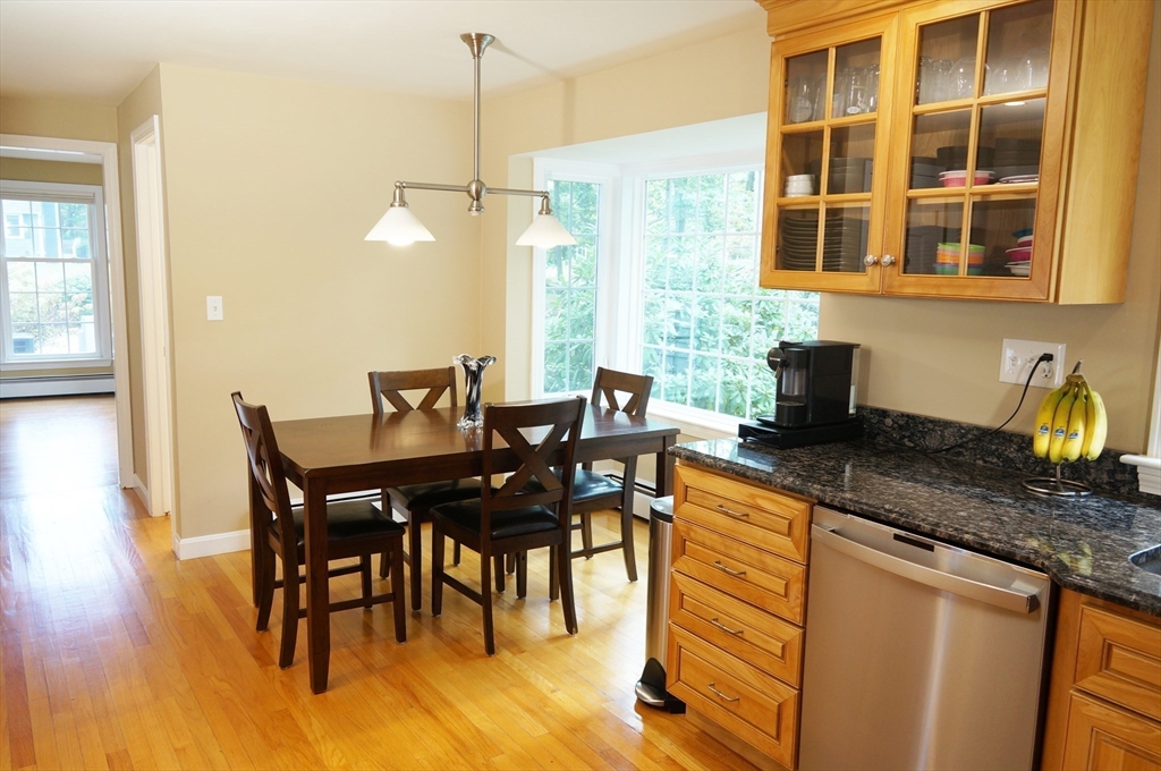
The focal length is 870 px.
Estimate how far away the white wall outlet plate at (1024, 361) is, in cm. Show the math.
Edge pixels: (1000, 360), (1064, 366)
Physical span ≈ 16.6 cm
Span in the image = √((1064 − 1000)² + (366 − 360)²) = 64 px
Distance = focal length × physical span ÷ span in the image = 870 × 16.6 ÷ 64 = 225.7 cm
